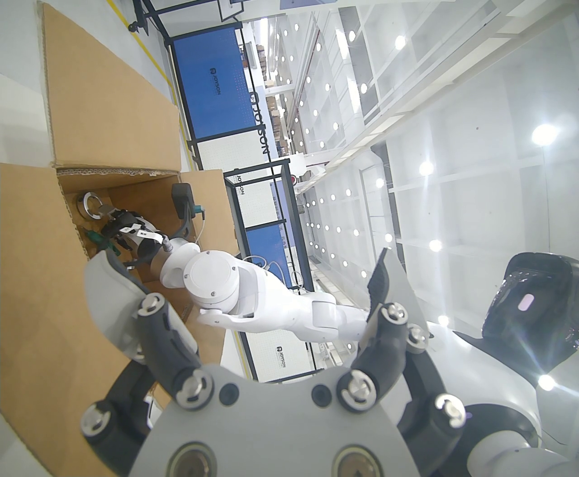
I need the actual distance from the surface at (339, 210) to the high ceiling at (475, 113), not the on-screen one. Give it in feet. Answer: 11.7 feet.
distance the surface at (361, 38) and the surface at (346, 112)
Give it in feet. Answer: 4.3 feet.
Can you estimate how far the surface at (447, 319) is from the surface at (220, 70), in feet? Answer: 19.1 feet.
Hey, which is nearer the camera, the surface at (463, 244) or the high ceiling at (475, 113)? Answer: The high ceiling at (475, 113).
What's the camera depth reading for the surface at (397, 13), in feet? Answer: 10.6 feet.
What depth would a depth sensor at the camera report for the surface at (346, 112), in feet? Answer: 15.5 feet.
